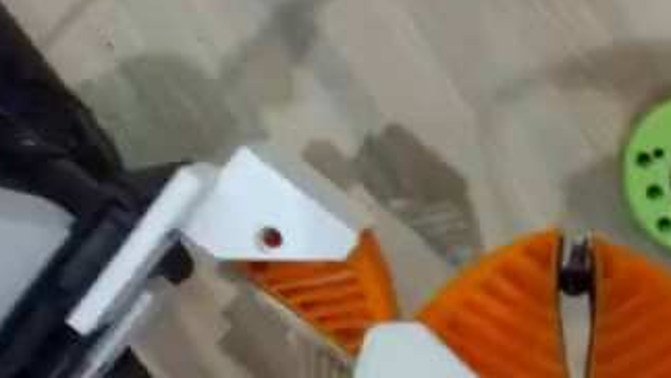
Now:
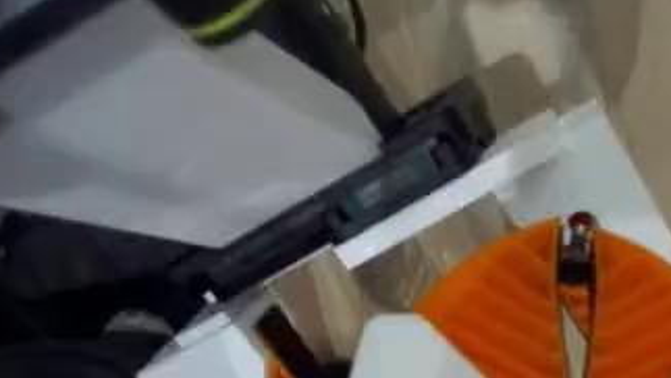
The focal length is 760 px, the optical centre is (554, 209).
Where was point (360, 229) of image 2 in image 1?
[75, 300]
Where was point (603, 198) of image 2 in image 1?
[271, 207]
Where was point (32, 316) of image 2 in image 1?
out of view
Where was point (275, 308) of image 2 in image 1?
out of view
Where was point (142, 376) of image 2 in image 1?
out of view
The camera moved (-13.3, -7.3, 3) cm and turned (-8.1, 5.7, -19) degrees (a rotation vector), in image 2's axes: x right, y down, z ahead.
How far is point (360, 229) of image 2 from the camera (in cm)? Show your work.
Match in image 1: (75, 300)
Lens distortion: small
With the camera's turn undone = (75, 300) rotated by (8.1, -5.7, 19) degrees = (-27, 10)
Parallax in x = -27 − 360 = -387 px
Pixels from centre = -27 − 554 = -581 px
Depth = (focal length × move right − pixels from centre × move ahead) ÷ parallax = (760 × (-13.3) − (-581) × 3) ÷ (-387) = (-10108 − (-1743)) ÷ (-387) = -8365 ÷ (-387) = 21.6 cm
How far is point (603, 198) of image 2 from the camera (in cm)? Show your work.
Match in image 1: (271, 207)
Lens distortion: small
With the camera's turn undone = (271, 207) rotated by (8.1, -5.7, 19) degrees = (212, -13)
Parallax in x = 212 − 603 = -391 px
Pixels from centre = 212 − 554 = -342 px
Depth = (focal length × move right − pixels from centre × move ahead) ÷ parallax = (760 × (-13.3) − (-342) × 3) ÷ (-391) = (-10108 − (-1026)) ÷ (-391) = -9082 ÷ (-391) = 23.2 cm
